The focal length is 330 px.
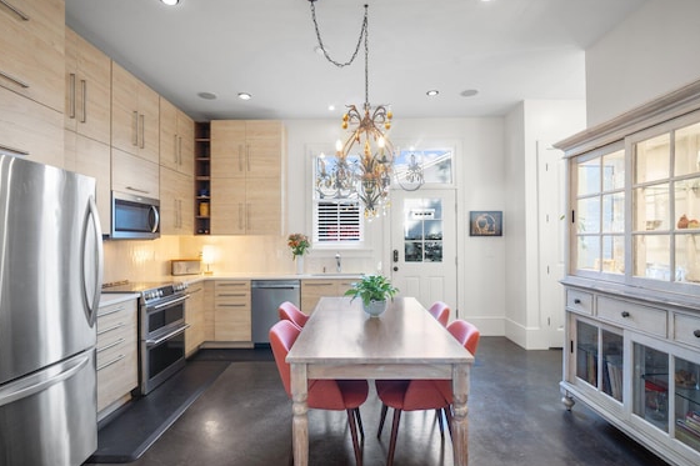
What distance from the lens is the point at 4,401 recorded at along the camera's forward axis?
1.49 meters

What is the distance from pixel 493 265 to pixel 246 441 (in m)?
3.81

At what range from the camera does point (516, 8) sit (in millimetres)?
2447

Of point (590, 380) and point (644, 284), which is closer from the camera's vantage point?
point (644, 284)

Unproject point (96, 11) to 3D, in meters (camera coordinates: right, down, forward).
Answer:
(-1.89, -1.65, 2.43)

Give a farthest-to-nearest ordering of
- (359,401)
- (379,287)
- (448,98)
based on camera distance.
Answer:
1. (448,98)
2. (379,287)
3. (359,401)

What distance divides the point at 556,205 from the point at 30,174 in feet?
16.0

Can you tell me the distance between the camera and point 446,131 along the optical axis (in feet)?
15.4

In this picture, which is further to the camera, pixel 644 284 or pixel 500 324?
pixel 500 324

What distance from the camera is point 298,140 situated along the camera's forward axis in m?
4.72

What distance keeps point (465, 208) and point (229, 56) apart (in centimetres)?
348

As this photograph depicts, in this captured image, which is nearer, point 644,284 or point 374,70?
point 644,284

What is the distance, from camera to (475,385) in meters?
3.08

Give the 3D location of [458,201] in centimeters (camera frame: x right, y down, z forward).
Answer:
(154, -45, 469)

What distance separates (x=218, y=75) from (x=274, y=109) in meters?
0.98

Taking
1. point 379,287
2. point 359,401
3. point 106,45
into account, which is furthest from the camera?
point 106,45

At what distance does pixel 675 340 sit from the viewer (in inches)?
71.1

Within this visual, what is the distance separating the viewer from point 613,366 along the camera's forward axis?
2.27 m

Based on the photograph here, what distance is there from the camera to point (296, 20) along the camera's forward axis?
2549 mm

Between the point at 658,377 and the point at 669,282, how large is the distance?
0.58 metres

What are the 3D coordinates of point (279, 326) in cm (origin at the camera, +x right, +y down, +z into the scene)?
(-44, 58, 198)

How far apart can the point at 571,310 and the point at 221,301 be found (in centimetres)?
372

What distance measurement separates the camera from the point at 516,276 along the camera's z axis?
4337 millimetres
